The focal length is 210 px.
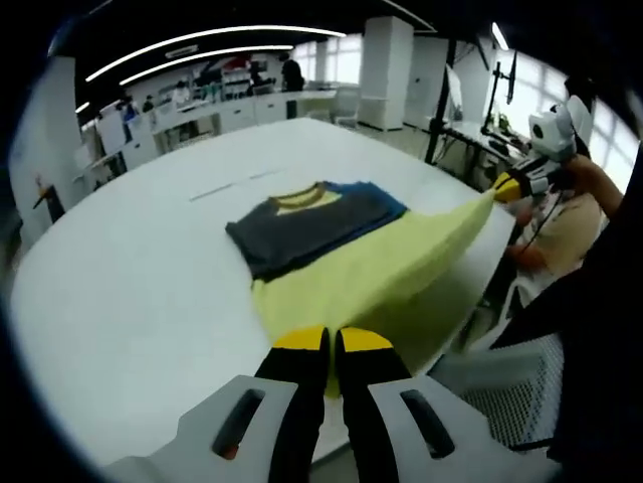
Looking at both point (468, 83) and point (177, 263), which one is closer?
point (177, 263)

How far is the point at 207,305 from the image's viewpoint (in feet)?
0.85

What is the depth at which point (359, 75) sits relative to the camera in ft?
12.09

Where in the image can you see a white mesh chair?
[512, 392]

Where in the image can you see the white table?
[131, 282]

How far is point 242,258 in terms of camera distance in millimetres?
330

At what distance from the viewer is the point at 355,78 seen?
4017mm

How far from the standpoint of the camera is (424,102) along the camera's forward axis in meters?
3.80

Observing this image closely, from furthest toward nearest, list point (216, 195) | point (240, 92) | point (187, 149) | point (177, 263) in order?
point (240, 92) > point (187, 149) > point (216, 195) > point (177, 263)

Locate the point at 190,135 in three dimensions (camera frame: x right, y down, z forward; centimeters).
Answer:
(-307.7, -220.2, 356.4)

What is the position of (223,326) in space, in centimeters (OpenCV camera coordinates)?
(-14.2, 12.0, 23.9)

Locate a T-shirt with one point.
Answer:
[342,267]

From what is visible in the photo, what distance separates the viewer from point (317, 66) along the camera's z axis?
448.6 cm

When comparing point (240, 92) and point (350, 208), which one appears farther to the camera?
point (240, 92)

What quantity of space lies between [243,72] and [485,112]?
5.82 metres

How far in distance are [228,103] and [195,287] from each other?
2.89 meters

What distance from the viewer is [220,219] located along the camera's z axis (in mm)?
401

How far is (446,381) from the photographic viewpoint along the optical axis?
18.1 centimetres

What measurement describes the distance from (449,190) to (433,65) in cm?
482.1

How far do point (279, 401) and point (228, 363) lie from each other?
21.5 centimetres
